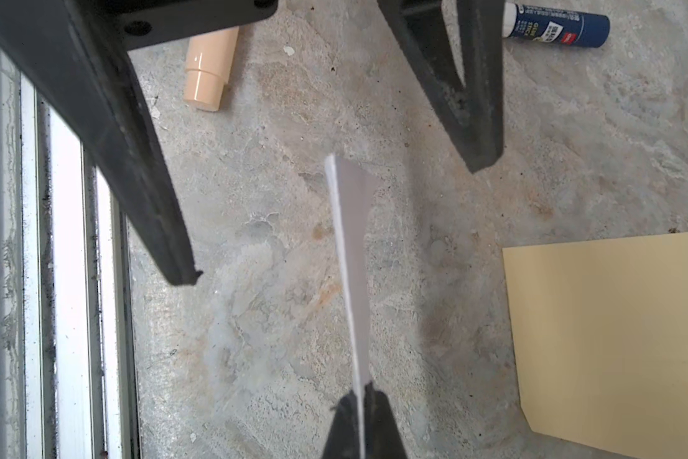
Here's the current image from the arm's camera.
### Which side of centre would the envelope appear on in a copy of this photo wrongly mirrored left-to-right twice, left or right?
right

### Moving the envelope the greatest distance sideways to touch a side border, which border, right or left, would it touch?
left

